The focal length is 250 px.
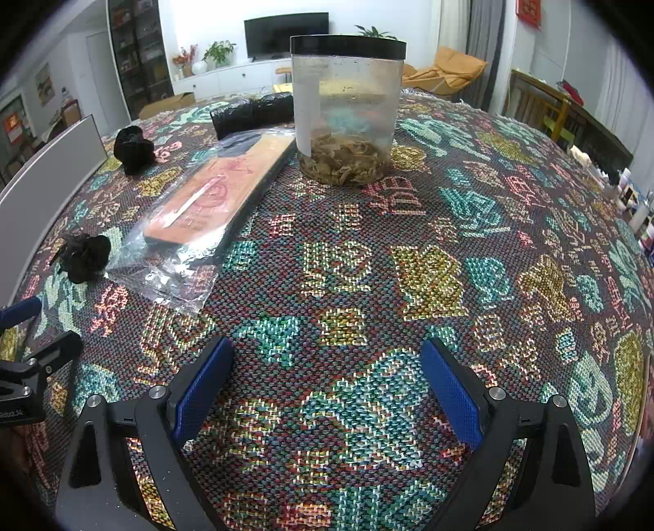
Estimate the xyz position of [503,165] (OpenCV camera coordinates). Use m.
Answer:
(0.227, -0.134, 0.239)

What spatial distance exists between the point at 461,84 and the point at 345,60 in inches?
80.47

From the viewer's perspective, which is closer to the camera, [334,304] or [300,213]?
[334,304]

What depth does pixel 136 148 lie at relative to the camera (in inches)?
8.56

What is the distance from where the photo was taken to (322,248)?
15.4cm

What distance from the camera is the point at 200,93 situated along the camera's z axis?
209.0 centimetres

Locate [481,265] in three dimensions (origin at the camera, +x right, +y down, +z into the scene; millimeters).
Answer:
(104, -3, 144)

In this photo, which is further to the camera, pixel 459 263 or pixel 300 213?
pixel 300 213

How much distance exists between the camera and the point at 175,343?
116 millimetres

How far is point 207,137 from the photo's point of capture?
0.279 m

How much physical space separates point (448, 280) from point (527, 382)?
7.9 cm

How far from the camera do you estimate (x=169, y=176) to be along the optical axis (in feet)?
0.730

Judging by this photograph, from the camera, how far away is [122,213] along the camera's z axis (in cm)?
19.1

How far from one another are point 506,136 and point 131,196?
57.6 centimetres

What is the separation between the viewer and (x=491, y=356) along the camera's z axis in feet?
0.352

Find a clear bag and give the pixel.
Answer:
[209,204]

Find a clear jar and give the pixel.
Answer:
(348, 108)

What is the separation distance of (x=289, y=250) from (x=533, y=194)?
27.7cm

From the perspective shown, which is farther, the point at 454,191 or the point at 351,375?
the point at 454,191
